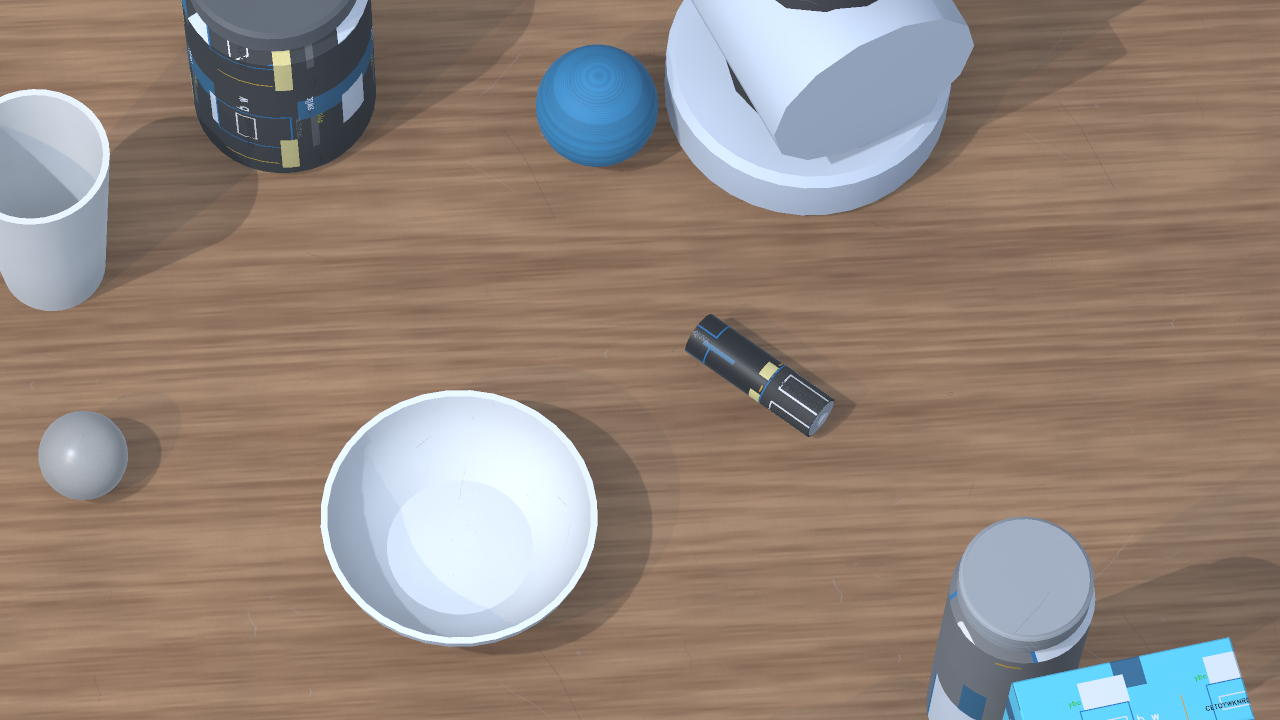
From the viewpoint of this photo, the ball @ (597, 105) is 2.17m away.
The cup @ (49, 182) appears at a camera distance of 2.16m.
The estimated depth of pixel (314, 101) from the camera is 2.15m.
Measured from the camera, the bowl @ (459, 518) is 2.13m away.
